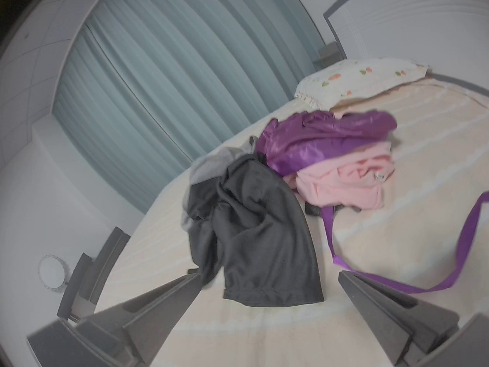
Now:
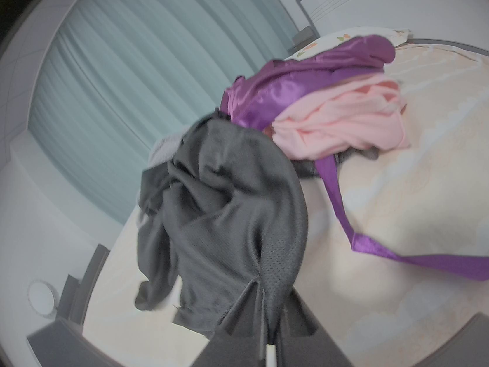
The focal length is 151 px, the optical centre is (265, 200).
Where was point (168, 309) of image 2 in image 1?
[214, 289]
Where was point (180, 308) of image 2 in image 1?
[225, 289]
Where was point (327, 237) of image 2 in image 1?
[322, 254]
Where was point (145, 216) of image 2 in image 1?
[190, 219]
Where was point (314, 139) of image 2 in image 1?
[323, 194]
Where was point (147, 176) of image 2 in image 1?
[195, 189]
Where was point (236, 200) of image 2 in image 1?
[267, 220]
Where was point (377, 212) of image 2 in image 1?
[346, 247]
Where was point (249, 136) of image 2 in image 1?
[280, 186]
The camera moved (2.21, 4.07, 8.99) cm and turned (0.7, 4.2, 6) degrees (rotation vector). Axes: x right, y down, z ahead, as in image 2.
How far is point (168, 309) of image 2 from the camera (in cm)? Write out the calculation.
Match in image 1: (214, 289)
Lens distortion: too large to triangulate
Depth: about 12.7 cm
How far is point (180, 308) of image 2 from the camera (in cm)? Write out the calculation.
Match in image 1: (225, 289)
Lens distortion: too large to triangulate
Depth: about 11.1 cm
